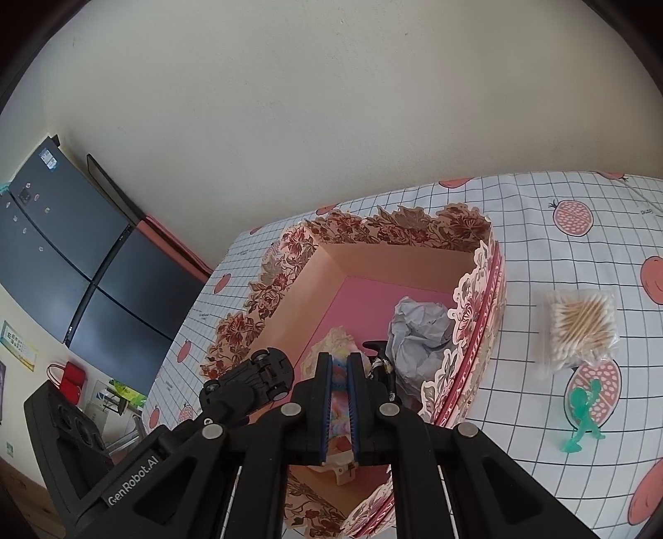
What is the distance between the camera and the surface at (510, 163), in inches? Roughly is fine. 13 inches.
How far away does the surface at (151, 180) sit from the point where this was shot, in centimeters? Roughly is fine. 87 centimeters.
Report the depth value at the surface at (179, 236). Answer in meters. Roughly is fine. 1.32 meters.
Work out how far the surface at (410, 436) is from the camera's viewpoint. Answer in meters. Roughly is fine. 0.06 meters.
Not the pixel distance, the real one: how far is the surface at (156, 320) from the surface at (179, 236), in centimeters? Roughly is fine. 53 centimeters.
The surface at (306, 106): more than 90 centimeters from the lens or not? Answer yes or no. No.
